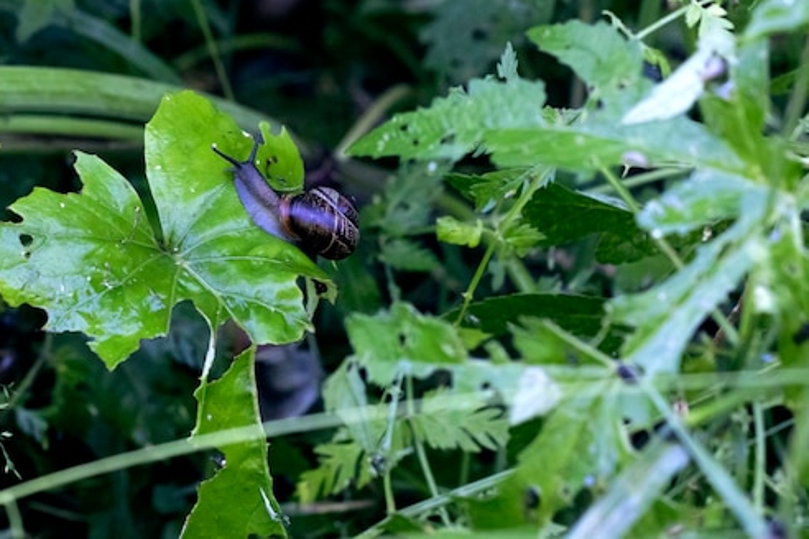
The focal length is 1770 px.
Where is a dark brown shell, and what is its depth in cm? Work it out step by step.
Pixel: (321, 222)
Endpoints: (281, 198), (357, 244)
Span in the image = sqrt((357 - 281)^2 + (244 - 198)^2) = 89 px
Actual span: about 2.0 cm
Distance = focal length * actual span / span in the image = 1770 * 2.0 / 89 = 39.8 cm
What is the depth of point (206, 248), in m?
0.371
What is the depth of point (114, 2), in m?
0.536
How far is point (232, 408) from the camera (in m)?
0.354
